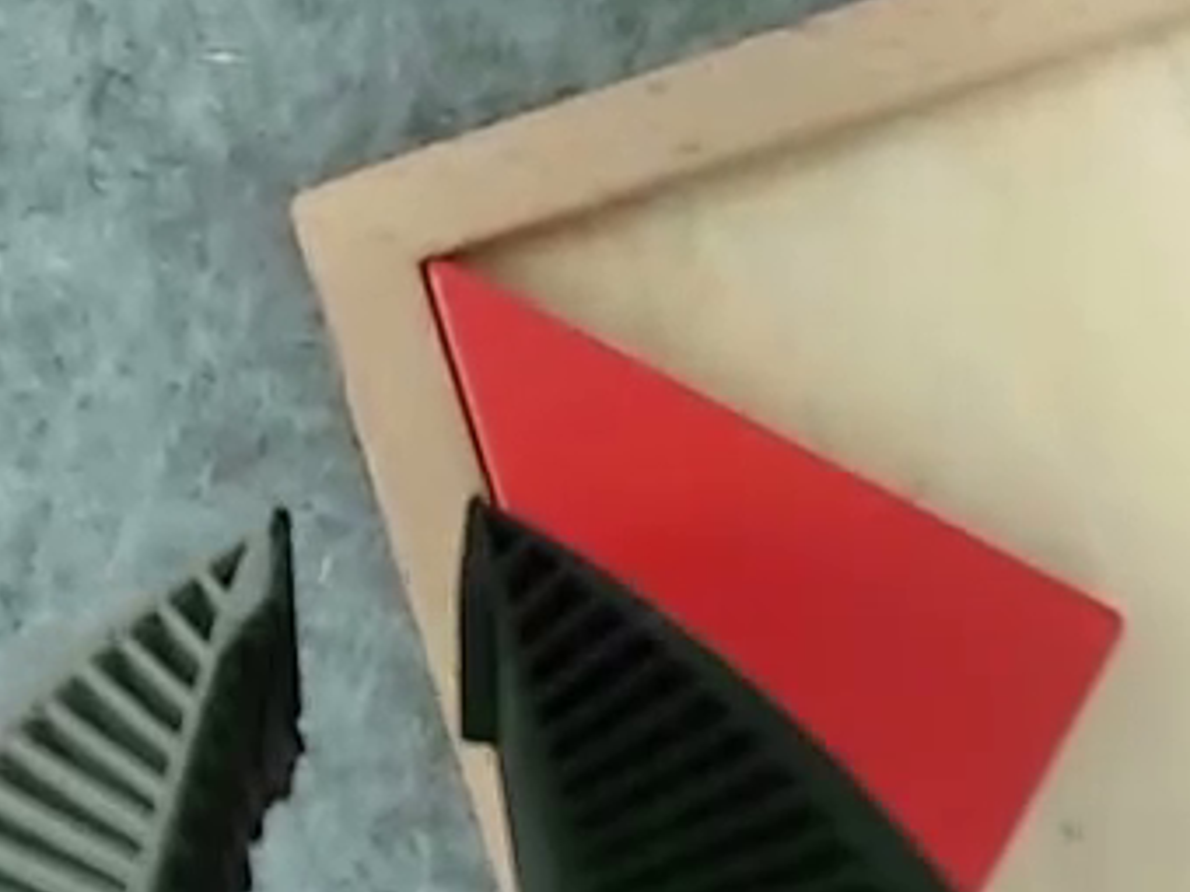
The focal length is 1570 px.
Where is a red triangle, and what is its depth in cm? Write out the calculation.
Pixel: (782, 571)
Edge pixels: (483, 458), (1049, 758)
Size in pixels = sqrt((1049 - 483)**2 + (758 - 458)**2) = 641 px
Real size ~ 5.5 cm
Depth = focal length * real size / size in pixels = 1570 * 5.5 / 641 = 13.5 cm
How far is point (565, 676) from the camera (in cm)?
10.9
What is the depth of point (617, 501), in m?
0.14
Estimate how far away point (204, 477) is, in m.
0.16
